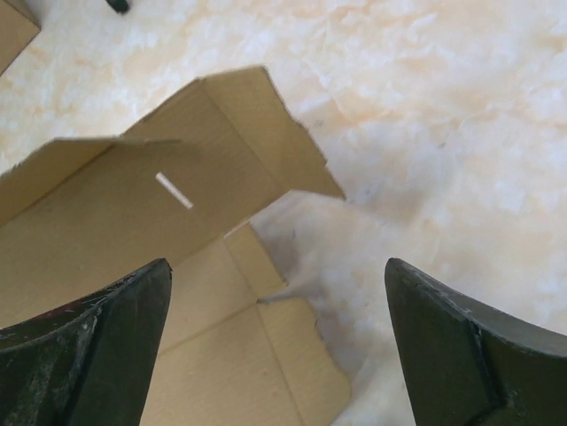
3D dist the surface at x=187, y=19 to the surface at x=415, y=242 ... 30.5 centimeters
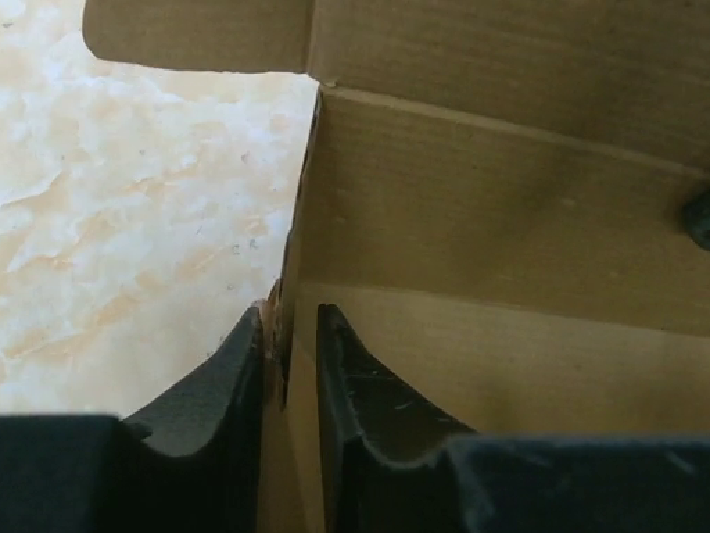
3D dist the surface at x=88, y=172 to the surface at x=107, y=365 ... 8.0 centimeters
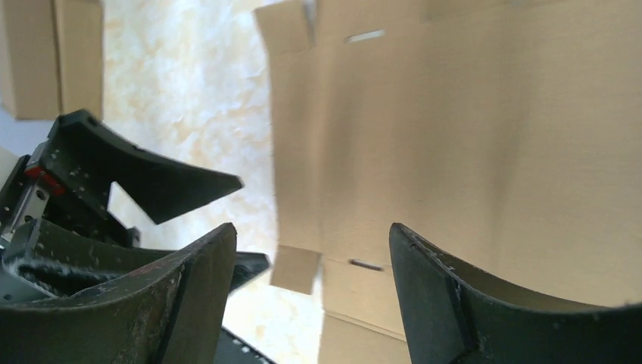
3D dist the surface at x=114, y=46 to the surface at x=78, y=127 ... 35.0 centimeters
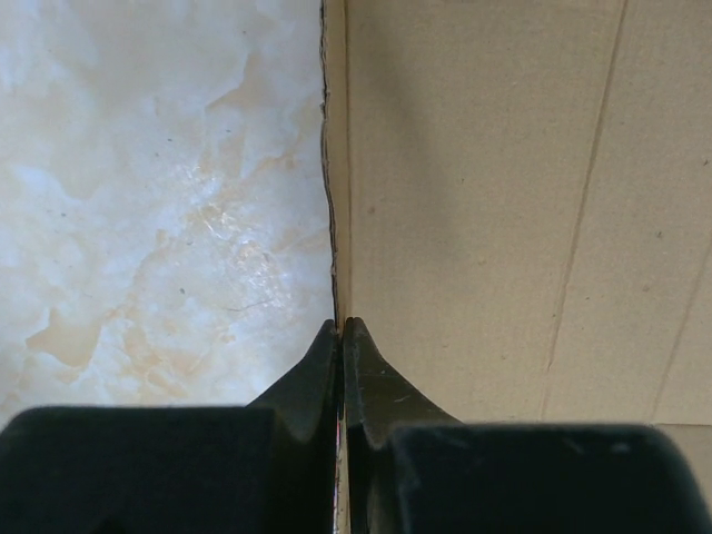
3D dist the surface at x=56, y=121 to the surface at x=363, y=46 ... 12.1 centimeters
